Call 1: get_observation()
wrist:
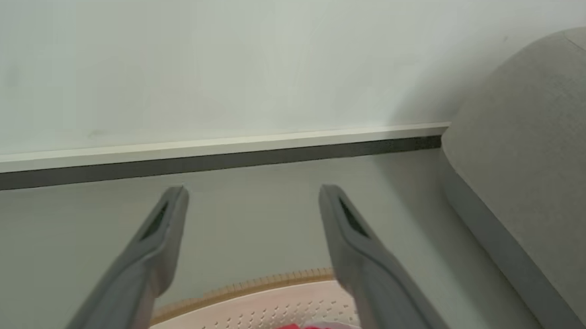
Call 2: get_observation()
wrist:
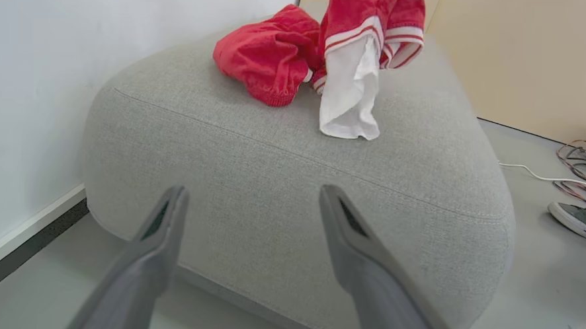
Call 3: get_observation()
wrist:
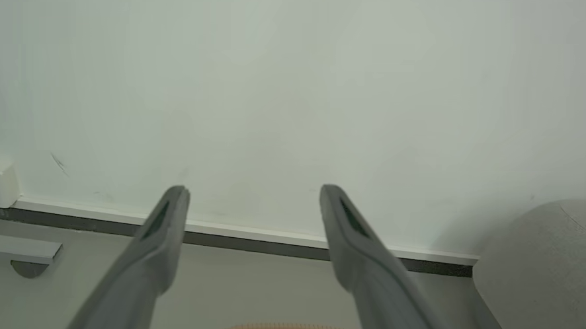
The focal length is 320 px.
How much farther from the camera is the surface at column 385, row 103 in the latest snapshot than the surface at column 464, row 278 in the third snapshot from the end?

9.3 cm

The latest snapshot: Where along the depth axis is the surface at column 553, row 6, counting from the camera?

About 57.3 cm

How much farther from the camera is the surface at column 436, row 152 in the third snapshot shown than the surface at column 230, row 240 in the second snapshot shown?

30.6 cm

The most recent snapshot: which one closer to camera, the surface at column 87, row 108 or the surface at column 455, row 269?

The surface at column 87, row 108

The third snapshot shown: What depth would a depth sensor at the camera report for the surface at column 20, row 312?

About 49.9 cm

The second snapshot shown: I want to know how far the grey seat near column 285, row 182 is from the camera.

About 35.1 cm

